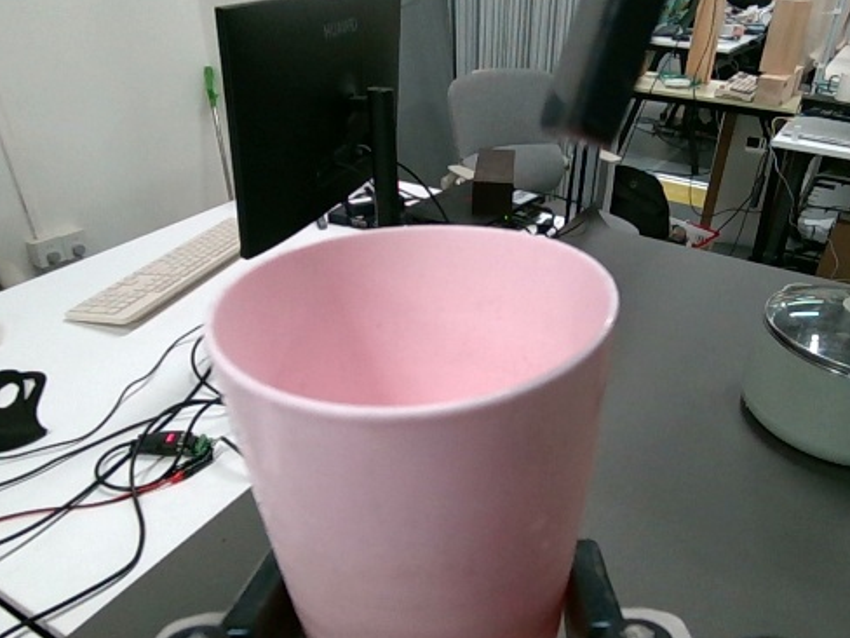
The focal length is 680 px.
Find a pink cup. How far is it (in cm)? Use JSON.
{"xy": [413, 373], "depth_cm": 15.8}
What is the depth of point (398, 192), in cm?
110.2
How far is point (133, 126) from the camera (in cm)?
229.9
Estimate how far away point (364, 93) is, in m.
1.102
